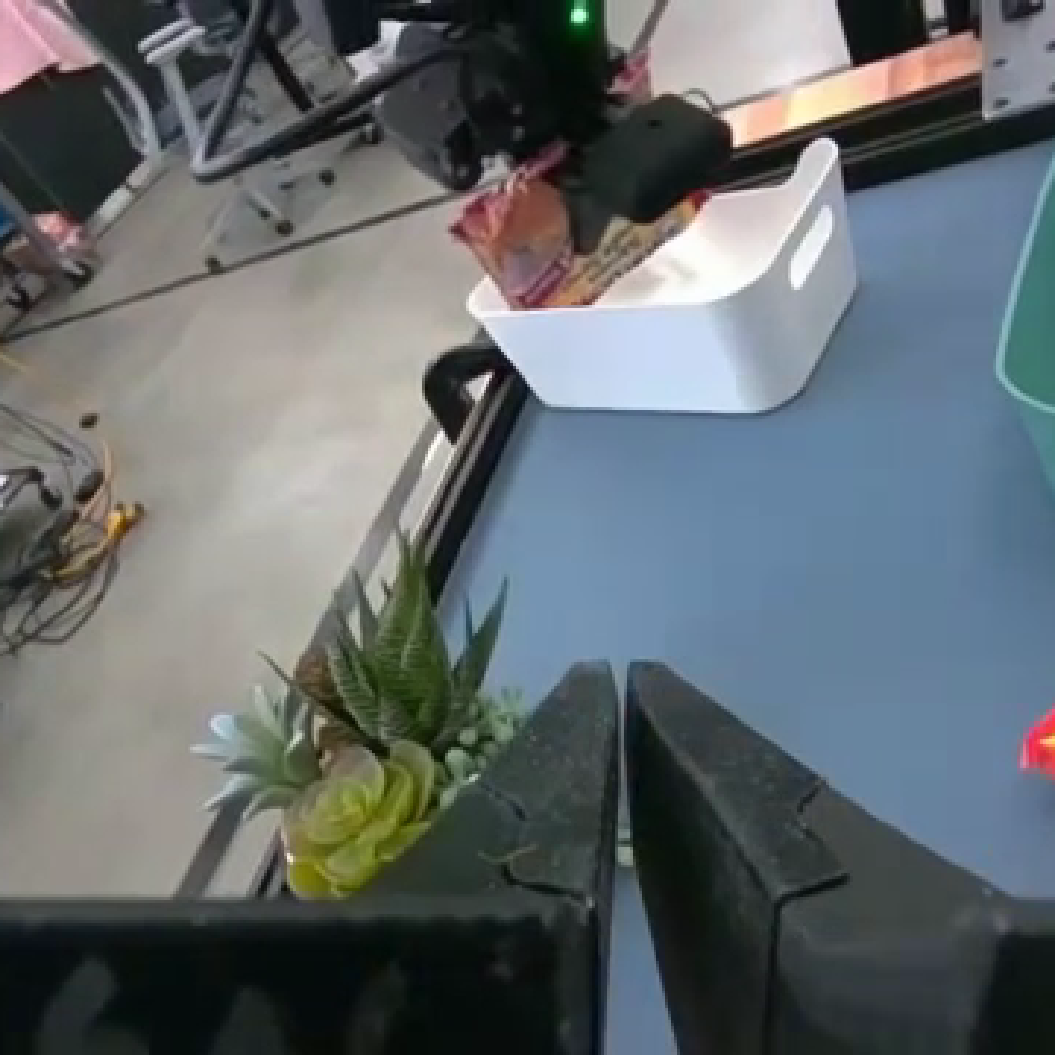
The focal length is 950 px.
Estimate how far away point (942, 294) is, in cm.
49.9
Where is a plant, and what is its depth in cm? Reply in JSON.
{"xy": [358, 816], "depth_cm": 33.5}
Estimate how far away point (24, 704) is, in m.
2.321
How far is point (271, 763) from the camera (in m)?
0.356
